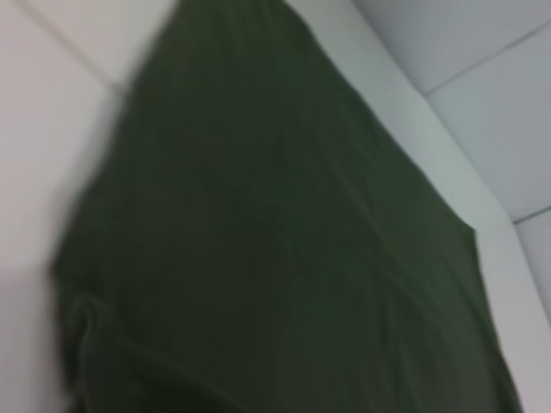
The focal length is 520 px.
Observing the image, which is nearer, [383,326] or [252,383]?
[252,383]

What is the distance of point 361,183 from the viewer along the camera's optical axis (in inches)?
18.62

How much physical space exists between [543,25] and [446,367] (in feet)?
1.969

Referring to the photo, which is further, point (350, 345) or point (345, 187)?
point (345, 187)

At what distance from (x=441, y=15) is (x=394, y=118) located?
229mm

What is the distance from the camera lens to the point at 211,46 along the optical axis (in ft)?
1.180

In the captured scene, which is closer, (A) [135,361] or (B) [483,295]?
(A) [135,361]

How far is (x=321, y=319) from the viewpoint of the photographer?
12.69 inches

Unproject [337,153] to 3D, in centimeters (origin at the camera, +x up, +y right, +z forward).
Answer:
(4.9, 5.9, 45.8)

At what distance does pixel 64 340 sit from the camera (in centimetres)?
18.3

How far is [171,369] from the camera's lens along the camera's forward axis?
0.213 meters

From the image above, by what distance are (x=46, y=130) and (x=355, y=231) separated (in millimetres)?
262

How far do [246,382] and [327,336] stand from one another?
0.087m

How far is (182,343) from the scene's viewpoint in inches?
8.78

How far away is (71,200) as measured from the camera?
0.213m

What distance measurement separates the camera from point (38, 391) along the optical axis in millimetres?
170

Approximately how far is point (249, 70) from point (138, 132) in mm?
153

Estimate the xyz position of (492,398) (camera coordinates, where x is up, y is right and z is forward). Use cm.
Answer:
(-17.8, 21.0, 49.9)

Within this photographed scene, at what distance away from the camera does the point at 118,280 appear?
207mm

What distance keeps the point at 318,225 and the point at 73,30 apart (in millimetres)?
200

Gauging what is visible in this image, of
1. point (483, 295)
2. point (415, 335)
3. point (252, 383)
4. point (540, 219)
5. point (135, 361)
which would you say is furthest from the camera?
point (540, 219)

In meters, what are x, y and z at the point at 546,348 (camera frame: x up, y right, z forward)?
(-0.211, 0.421, 0.806)

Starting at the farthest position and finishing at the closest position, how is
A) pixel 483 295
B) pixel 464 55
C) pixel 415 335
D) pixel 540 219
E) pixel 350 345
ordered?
pixel 540 219 > pixel 464 55 > pixel 483 295 > pixel 415 335 > pixel 350 345
